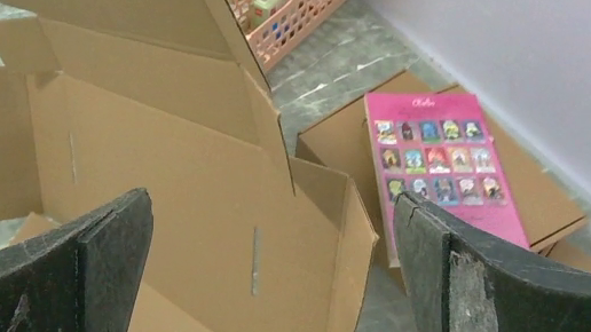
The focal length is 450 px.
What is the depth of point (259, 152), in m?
0.29
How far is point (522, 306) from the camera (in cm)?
6.8
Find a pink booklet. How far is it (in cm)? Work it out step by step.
Location: (431, 140)
Edge pixels: (378, 181), (499, 162)
Span in pixels = √((499 - 378)² + (181 - 162)²) = 122 px
True span ≈ 13.0 cm
Distance = focal length · true span / span in pixels = 450 · 13.0 / 122 = 48.0 cm
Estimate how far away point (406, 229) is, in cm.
13.4
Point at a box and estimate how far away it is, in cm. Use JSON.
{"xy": [129, 84], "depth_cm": 35.5}
